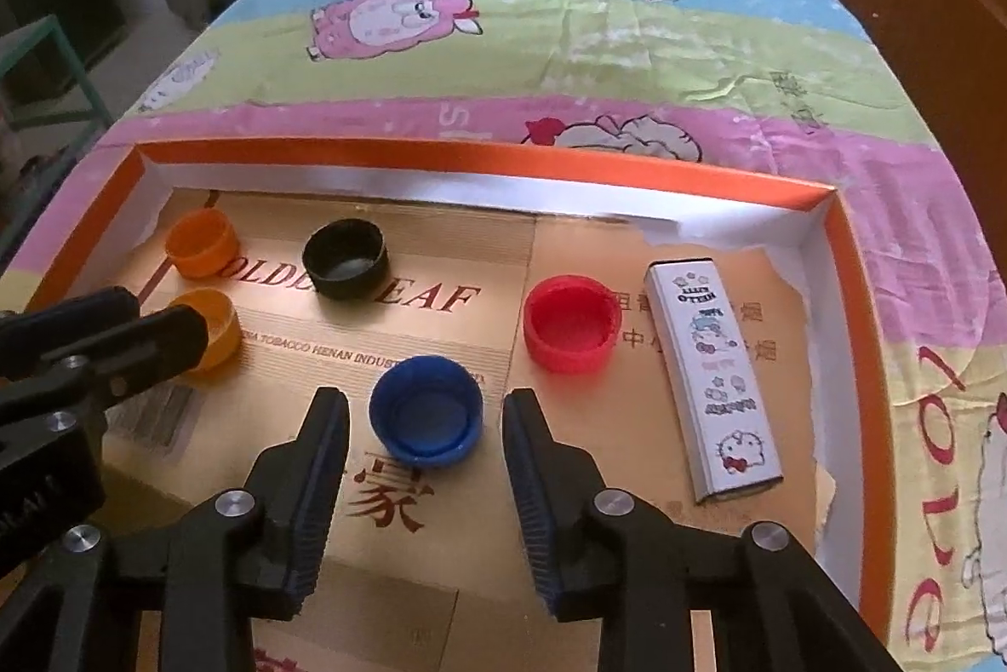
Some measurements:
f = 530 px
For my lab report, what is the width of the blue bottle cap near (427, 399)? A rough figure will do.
I'd say 3 cm.
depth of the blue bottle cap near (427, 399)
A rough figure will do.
About 14 cm.
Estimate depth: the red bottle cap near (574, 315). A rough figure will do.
The depth is 16 cm.
